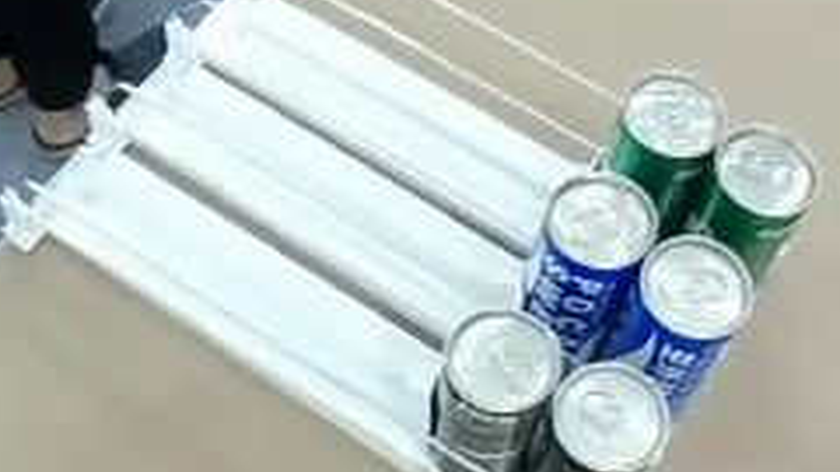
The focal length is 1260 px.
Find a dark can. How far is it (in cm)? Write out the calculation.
Location: (502, 358)
Edge pixels: (438, 381), (544, 416)
Apparent size = sqrt((544 - 438)**2 + (416 - 381)**2) = 112 px
Real size ~ 5.2 cm
Distance from the camera = focal length * real size / apparent size = 1260 * 5.2 / 112 = 58.5 cm
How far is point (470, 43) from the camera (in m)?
0.78
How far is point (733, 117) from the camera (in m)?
0.75
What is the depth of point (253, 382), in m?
0.69
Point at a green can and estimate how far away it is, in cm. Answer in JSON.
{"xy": [764, 173], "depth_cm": 56.8}
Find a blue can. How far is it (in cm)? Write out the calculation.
Location: (603, 225)
Edge pixels: (544, 244), (633, 285)
Apparent size = sqrt((633 - 544)**2 + (285 - 244)**2) = 98 px
Real size ~ 4.5 cm
Distance from the camera = focal length * real size / apparent size = 1260 * 4.5 / 98 = 57.9 cm
